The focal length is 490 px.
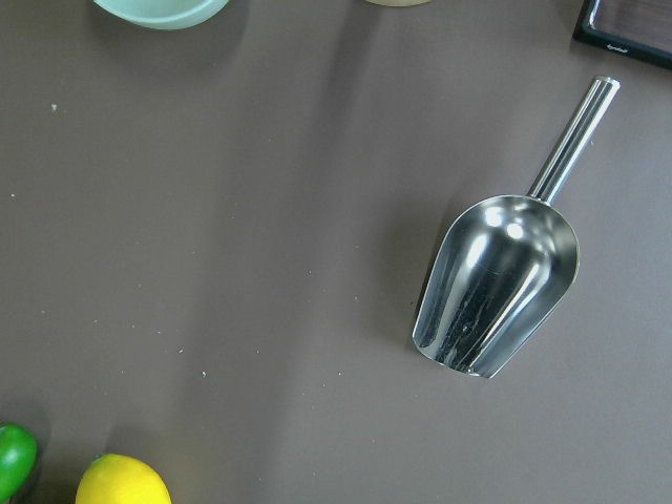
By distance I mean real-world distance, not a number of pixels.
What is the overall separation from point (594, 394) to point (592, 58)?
268mm

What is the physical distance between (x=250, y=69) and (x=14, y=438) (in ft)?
1.163

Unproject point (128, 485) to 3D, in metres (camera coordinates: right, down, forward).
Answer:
(-0.158, 0.178, 0.366)

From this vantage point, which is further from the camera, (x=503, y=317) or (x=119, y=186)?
(x=119, y=186)

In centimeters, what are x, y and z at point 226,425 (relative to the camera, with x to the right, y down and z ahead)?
(-9.3, 14.6, 40.6)

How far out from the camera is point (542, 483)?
392 millimetres

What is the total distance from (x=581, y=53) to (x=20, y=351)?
525 mm

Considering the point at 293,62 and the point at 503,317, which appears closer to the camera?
the point at 503,317

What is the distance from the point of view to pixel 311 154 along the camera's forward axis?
15.63 inches

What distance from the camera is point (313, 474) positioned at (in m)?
0.402

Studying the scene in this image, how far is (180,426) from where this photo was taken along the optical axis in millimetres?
408

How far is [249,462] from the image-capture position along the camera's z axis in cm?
40.5

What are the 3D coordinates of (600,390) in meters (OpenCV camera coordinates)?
(0.210, 0.112, 0.388)

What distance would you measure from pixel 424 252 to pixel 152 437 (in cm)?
27.5

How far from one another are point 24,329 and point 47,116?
0.597 ft

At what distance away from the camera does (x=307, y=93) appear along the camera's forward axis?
0.396 m

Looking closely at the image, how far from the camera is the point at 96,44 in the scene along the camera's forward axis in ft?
1.328

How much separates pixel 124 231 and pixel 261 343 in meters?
0.149

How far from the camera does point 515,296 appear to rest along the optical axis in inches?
14.33

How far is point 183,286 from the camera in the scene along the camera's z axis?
40.5 centimetres

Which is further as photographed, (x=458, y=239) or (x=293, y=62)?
(x=293, y=62)
